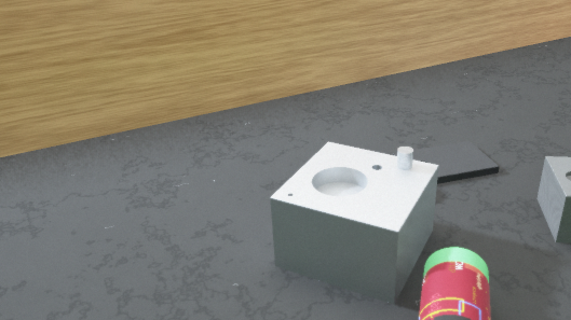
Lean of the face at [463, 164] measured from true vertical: 90°
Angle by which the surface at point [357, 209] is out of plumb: 90°
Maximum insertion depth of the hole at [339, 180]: 14 mm
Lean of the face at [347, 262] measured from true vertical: 0°
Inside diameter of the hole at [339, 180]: 43 mm
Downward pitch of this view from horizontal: 29°
